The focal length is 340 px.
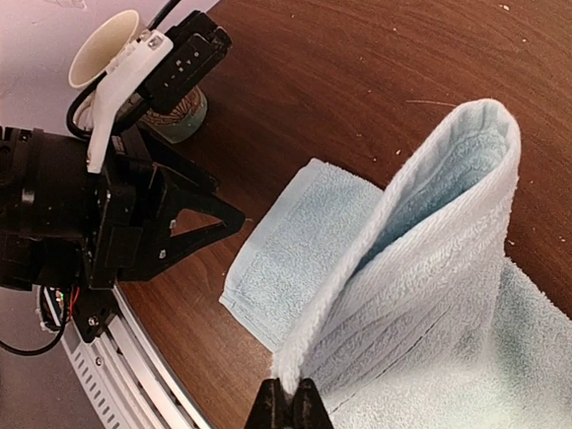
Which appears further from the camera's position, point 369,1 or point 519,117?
point 369,1

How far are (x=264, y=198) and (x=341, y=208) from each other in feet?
0.245

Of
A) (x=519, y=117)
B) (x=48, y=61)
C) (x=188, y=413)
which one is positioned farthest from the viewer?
(x=48, y=61)

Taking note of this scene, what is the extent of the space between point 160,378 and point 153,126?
256mm

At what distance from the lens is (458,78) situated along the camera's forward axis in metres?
0.272

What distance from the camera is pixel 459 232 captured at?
13.6 cm

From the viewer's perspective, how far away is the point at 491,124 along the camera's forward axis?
0.424 feet

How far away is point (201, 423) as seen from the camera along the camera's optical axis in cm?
26.1

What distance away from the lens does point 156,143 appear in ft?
0.663

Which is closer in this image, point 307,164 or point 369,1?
point 307,164

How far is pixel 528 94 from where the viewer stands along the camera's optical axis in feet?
0.798

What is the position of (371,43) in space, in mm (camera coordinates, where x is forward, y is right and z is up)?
(316, 91, 181)

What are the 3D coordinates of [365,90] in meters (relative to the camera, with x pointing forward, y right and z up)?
(0.301, 0.076, 0.119)

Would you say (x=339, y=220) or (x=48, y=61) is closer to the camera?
(x=339, y=220)

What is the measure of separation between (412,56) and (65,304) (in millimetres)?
490

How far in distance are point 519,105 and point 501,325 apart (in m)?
0.195

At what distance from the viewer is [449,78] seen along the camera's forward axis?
0.275 metres

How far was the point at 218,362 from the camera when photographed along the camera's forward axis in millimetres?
274

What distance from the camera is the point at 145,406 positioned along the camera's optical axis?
0.284m

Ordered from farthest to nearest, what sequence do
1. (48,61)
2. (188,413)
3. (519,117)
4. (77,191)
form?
1. (48,61)
2. (188,413)
3. (519,117)
4. (77,191)

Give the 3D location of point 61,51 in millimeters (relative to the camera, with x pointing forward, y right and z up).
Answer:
(374, -329, 239)

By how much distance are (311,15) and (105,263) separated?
360mm

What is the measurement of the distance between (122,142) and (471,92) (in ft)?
0.949
